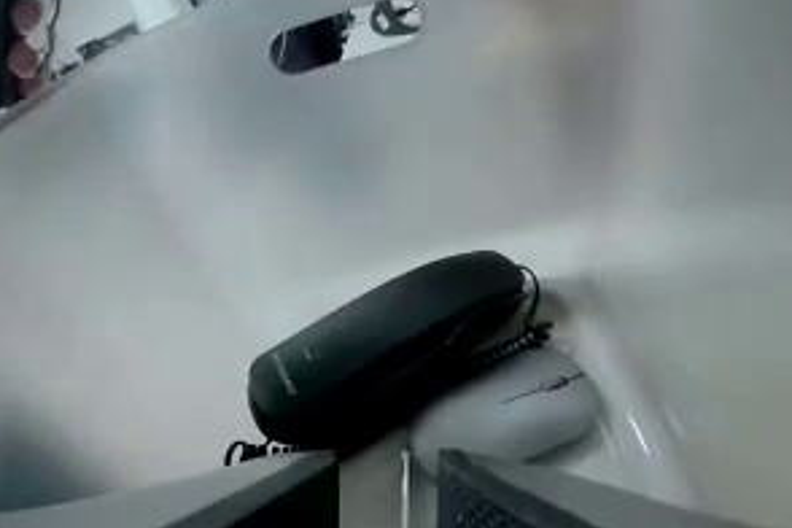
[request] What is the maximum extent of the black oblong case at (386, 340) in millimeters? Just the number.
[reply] 190
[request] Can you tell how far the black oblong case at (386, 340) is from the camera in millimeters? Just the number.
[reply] 225
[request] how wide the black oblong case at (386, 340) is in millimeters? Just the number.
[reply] 76
